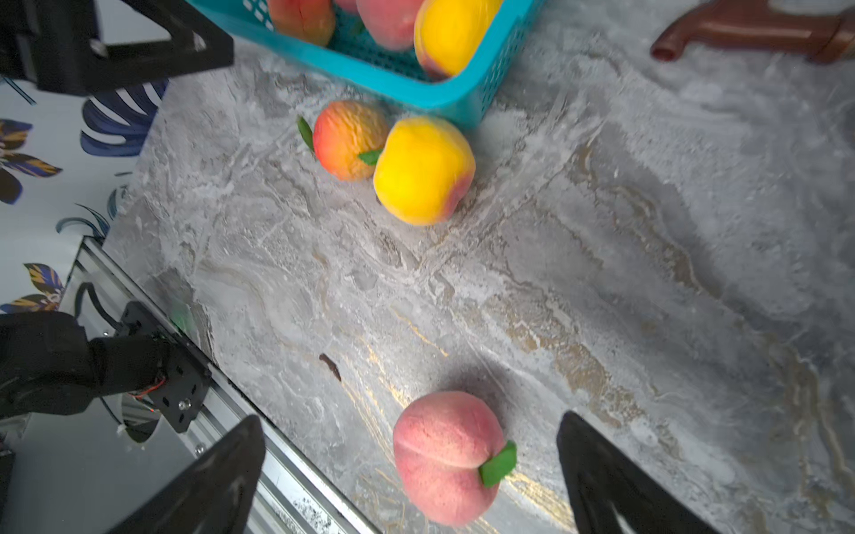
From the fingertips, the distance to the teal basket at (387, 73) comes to 189 millimeters.
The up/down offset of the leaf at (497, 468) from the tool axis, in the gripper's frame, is 84 millimeters down.
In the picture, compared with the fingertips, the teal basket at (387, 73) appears higher.
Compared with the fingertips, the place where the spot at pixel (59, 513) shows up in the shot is lower.
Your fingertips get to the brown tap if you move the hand 205 millimeters to the right, 131 millimeters up and 182 millimeters forward.
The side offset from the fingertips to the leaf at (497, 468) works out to 46 millimeters to the right.
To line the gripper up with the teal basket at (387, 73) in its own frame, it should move 19 millimeters to the left and 103 millimeters up.
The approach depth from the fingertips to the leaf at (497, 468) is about 40 millimeters.
